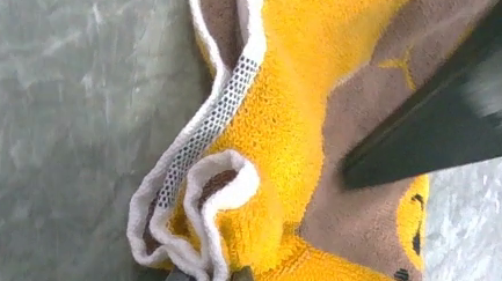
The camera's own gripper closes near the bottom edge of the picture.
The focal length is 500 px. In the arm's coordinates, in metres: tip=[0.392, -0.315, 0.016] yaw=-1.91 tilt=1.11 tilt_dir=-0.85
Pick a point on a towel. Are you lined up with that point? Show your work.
Towel: pixel (336, 12)
Spot straight below the gripper: (194, 268)
Offset right in the picture: about 0.043 m
Offset up in the picture: about 0.087 m
Picture right, in the arm's axes = (cos(yaw), sin(yaw)) = (cos(-1.91), sin(-1.91)) = (-0.333, -0.943)
Picture up, in the arm's axes = (-sin(yaw), cos(yaw)) = (0.943, -0.333)
Move = offset right * picture right + offset up * picture up = 0.043 * (-0.333, -0.943) + 0.087 * (0.943, -0.333) = (0.068, -0.070) m
New position = tip + move = (0.392, -0.315) + (0.068, -0.070) = (0.460, -0.385) m
Length of the move = sqrt(0.068^2 + (-0.070)^2) = 0.098 m
Lined up (within 0.02 m)? 0.098 >= 0.02, so no
